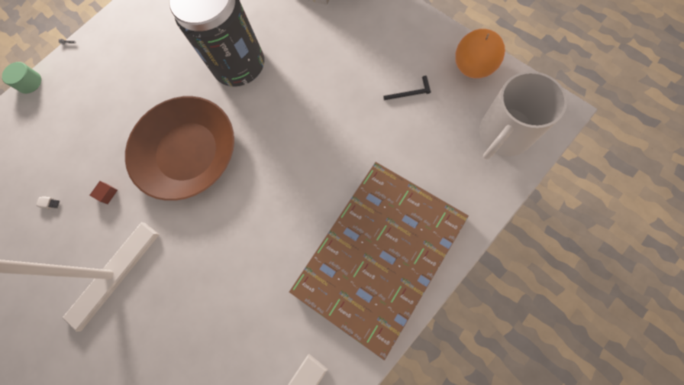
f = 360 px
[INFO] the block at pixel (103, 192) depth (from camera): 524 millimeters
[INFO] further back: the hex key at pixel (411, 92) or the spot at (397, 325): the hex key at pixel (411, 92)
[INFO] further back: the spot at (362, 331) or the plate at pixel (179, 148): the plate at pixel (179, 148)
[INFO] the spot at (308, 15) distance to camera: 603 millimeters
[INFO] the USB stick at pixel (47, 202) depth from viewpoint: 535 millimeters
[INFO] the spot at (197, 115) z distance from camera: 555 millimeters
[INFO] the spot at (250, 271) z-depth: 492 millimeters
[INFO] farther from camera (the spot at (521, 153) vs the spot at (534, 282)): the spot at (534, 282)
